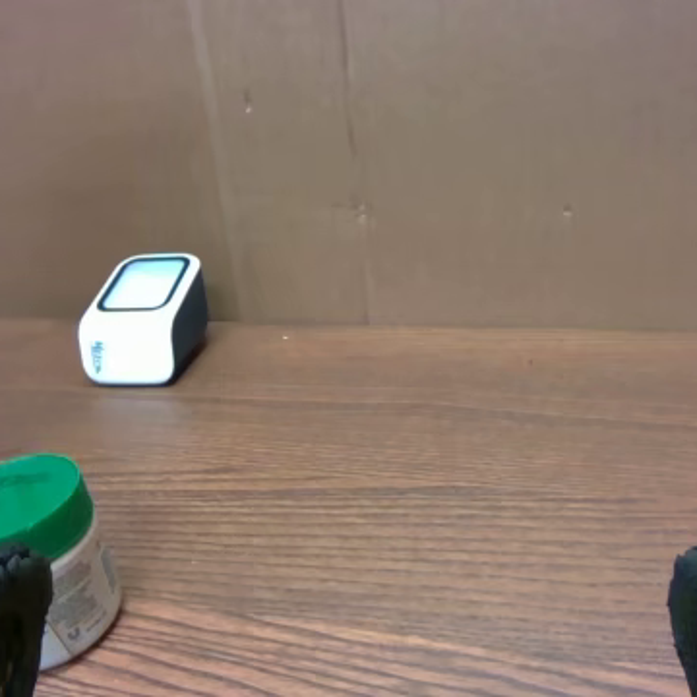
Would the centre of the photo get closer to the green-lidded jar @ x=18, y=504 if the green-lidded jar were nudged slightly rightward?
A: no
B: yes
B
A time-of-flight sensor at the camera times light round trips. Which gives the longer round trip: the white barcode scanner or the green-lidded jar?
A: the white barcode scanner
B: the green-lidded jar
A
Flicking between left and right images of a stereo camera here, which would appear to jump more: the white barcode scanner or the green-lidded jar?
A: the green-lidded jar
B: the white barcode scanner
A
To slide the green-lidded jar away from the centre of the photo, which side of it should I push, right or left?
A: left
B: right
B
